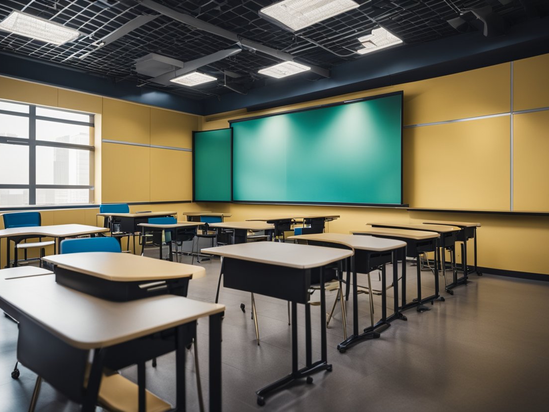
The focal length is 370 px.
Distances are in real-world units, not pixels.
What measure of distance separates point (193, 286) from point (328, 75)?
472 centimetres

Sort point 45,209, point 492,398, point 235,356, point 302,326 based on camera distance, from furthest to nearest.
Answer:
1. point 45,209
2. point 302,326
3. point 235,356
4. point 492,398

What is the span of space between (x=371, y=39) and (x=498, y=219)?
3.35 metres

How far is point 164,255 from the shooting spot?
738 centimetres

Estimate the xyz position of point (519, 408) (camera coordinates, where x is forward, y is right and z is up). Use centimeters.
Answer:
(213, 138, -114)

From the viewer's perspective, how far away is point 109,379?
6.09 feet

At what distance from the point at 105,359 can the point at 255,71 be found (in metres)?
6.94

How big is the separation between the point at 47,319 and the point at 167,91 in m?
8.28

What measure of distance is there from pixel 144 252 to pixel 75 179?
2.03 meters

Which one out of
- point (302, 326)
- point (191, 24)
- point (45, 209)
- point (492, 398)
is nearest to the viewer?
point (492, 398)

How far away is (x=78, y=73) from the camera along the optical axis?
24.0 ft

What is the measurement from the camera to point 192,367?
2691 millimetres

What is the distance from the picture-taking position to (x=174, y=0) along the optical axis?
15.2 ft

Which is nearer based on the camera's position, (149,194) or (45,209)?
(45,209)

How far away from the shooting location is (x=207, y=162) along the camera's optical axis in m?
9.49

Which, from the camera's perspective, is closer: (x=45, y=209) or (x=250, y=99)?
(x=45, y=209)

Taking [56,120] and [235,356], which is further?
[56,120]

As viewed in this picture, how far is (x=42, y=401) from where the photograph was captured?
219 centimetres

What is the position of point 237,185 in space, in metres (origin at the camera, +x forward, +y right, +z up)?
(9.05, -0.89, 0.50)

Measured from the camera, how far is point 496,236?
19.0 feet

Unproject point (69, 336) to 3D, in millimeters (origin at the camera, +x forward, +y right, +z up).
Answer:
(1278, -703, -449)

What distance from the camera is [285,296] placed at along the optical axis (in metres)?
2.47

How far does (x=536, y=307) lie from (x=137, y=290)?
4.20m
